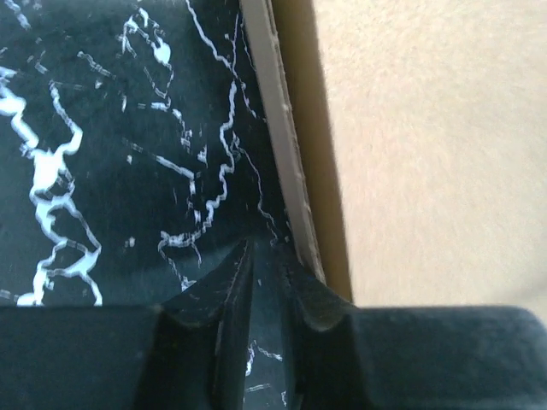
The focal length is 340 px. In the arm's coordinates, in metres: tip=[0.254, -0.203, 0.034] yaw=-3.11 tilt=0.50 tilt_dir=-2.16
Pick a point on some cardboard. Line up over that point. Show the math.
Cardboard: at (419, 97)
Spot straight below the gripper: (251, 227)
Offset right in the image ~ 0.084 m
Offset up in the image ~ 0.059 m
Image right, in the arm's axes = (cos(yaw), sin(yaw)) = (cos(-3.11), sin(-3.11)) = (-1.000, -0.032)
Image up, in the arm's axes = (-sin(yaw), cos(yaw)) = (0.032, -1.000)
Move = offset right * image right + offset up * image up = 0.084 * (-1.000, -0.032) + 0.059 * (0.032, -1.000) = (-0.082, -0.062) m
Goal = tip + move = (0.254, -0.203) + (-0.082, -0.062) = (0.172, -0.265) m
Distance to move = sqrt((-0.082)**2 + (-0.062)**2) = 0.103 m
Already lined up (within 0.02 m)? 0.103 >= 0.02, so no
